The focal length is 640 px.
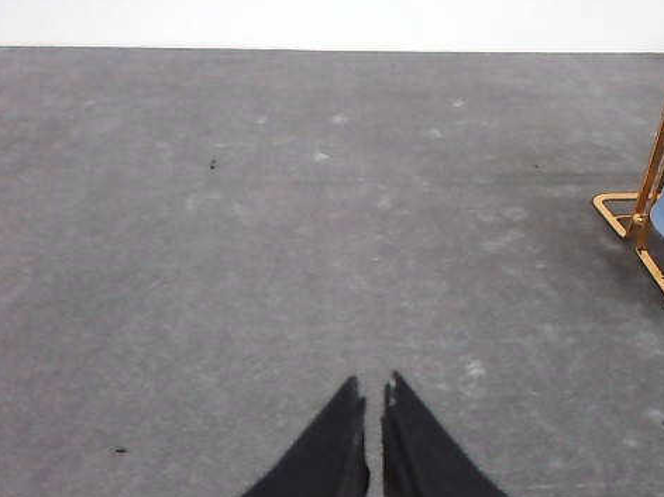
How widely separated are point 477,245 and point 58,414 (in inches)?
9.17

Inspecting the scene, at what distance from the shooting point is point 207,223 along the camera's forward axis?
15.44 inches

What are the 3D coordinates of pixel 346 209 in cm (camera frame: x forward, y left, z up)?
(40.9, -0.9, 2.5)

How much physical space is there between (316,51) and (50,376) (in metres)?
0.494

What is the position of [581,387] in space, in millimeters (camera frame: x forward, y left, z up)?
(278, -110, -62)

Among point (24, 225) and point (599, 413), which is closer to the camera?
point (599, 413)

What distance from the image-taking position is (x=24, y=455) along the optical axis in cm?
25.2

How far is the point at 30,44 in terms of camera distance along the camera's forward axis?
0.679 meters

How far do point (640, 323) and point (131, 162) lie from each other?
0.342 metres

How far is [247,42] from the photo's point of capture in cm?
68.2

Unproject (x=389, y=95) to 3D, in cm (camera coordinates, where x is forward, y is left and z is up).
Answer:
(58.3, -5.3, 14.1)

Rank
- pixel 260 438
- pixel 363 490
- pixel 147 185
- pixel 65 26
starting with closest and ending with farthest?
pixel 363 490 → pixel 260 438 → pixel 147 185 → pixel 65 26

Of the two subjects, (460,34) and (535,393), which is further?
(460,34)

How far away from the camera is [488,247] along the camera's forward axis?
14.66 inches

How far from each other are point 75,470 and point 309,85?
1.422 feet

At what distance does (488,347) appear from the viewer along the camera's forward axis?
30.0 centimetres

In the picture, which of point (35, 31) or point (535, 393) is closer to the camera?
point (535, 393)

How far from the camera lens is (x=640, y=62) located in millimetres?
673

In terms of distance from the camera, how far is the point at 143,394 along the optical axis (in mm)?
276

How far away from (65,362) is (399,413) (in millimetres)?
227

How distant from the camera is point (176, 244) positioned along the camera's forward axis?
374 mm

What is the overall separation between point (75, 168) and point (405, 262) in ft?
0.798

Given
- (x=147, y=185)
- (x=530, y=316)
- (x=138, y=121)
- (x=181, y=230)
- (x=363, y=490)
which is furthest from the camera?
(x=138, y=121)
